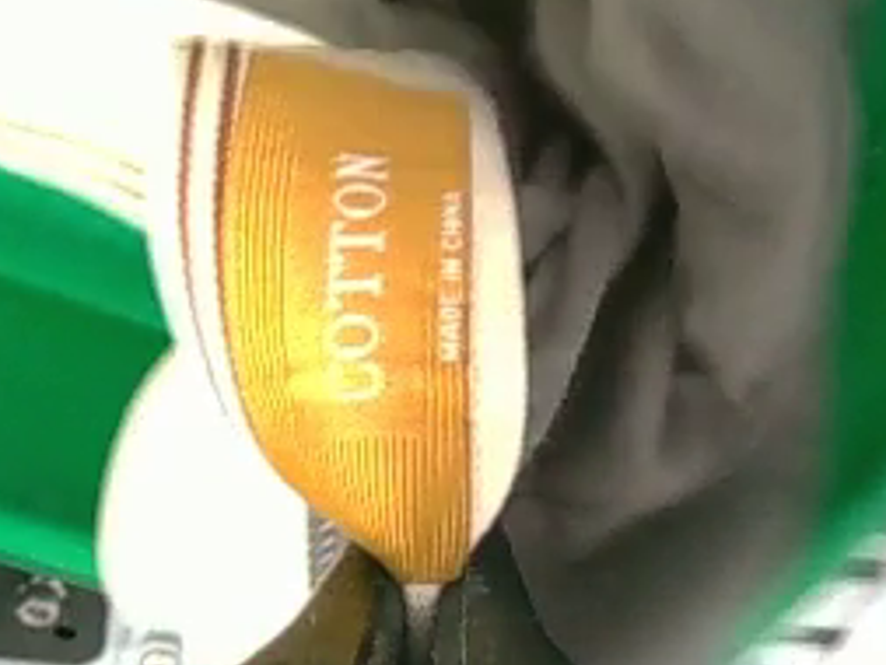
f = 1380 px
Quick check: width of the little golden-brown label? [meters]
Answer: 0.023m.
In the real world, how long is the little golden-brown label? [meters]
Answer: 0.048m.
